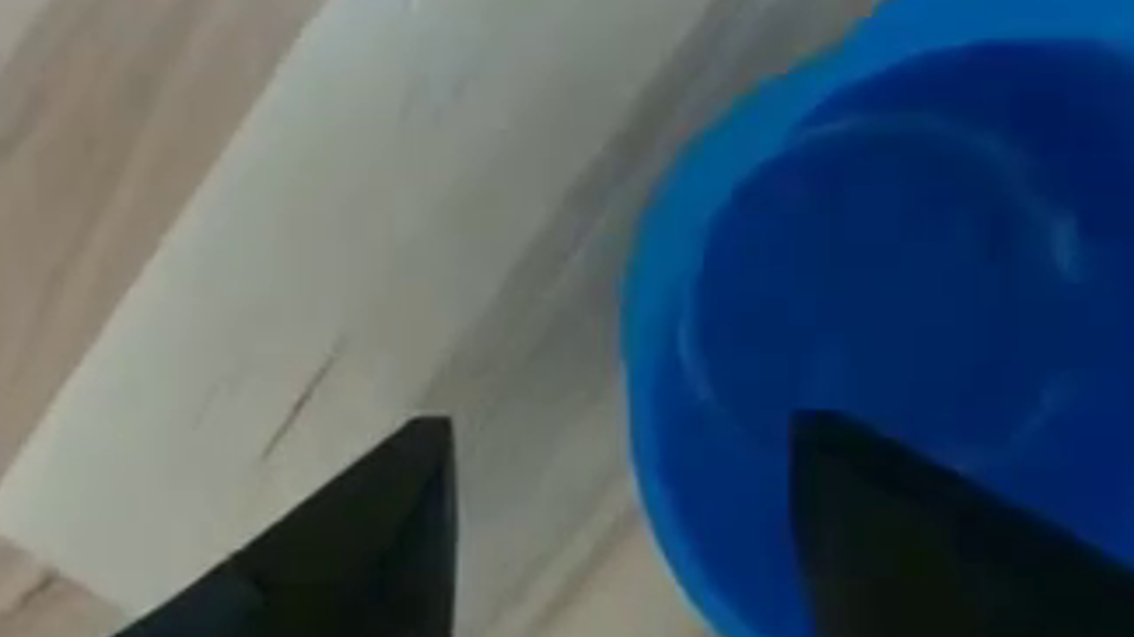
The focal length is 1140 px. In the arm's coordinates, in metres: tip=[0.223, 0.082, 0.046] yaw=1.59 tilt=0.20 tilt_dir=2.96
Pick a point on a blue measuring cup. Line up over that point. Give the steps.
Blue measuring cup: at (1034, 327)
Spot straight below the gripper: (571, 337)
Error right in the image ≈ 0.064 m
Error up in the image ≈ 0.004 m
Image right, in the arm's axes = (cos(yaw), sin(yaw)) = (cos(1.59), sin(1.59)) = (-0.019, 1.000)
Image up, in the arm's axes = (-sin(yaw), cos(yaw)) = (-1.000, -0.019)
Move = error right * image right + error up * image up = 0.064 * (-0.019, 1.000) + 0.004 * (-1.000, -0.019) = (-0.005, 0.064) m
New position = tip + move = (0.223, 0.082) + (-0.005, 0.064) = (0.218, 0.146) m
Distance to move = sqrt((-0.005)^2 + 0.064^2) = 0.064 m
Lined up before the move (within 0.02 m)? 0.064 >= 0.02, so no
